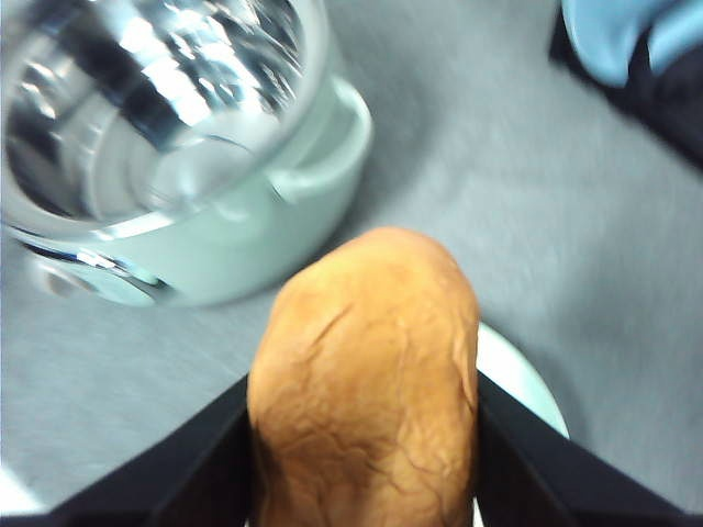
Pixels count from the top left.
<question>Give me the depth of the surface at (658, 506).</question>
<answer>Around 6.8 cm.</answer>
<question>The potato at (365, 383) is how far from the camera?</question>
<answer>Around 9.3 cm.</answer>
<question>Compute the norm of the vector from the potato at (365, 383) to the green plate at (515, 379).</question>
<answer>It's about 23.9 cm.</answer>
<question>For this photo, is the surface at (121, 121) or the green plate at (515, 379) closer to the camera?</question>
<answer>It's the green plate at (515, 379).</answer>
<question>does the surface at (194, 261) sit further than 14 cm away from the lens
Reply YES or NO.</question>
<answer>YES</answer>
